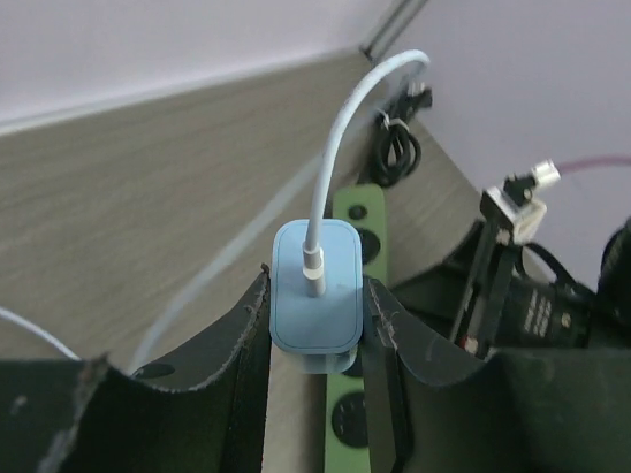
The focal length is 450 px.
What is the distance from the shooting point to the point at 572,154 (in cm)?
54.9

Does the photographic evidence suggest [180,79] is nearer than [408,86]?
Yes

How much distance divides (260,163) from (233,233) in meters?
0.082

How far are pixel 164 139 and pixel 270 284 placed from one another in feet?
0.895

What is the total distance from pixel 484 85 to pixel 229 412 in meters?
0.606

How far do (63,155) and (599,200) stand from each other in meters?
0.584

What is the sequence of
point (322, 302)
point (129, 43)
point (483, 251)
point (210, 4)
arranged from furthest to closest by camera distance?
point (210, 4) → point (129, 43) → point (483, 251) → point (322, 302)

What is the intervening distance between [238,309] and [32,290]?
213mm

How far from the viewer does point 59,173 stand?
1.015ft

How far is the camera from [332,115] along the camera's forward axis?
19.62 inches

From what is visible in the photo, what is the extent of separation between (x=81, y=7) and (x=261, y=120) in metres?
0.187

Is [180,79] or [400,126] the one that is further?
[400,126]

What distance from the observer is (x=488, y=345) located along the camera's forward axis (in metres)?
0.288

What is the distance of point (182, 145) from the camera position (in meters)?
0.373

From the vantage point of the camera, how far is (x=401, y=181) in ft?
1.664

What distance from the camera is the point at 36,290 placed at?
0.269m

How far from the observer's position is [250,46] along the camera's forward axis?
443 millimetres

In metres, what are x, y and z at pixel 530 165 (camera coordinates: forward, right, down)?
(0.586, 0.285, -0.095)

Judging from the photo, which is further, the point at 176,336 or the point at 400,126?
the point at 400,126

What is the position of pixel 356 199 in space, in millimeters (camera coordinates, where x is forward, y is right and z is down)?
(405, 37, -33)

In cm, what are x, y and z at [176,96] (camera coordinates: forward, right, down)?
(39.8, -12.2, -12.3)

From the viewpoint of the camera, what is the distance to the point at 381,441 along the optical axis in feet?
0.293

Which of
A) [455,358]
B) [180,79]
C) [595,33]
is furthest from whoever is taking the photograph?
[595,33]
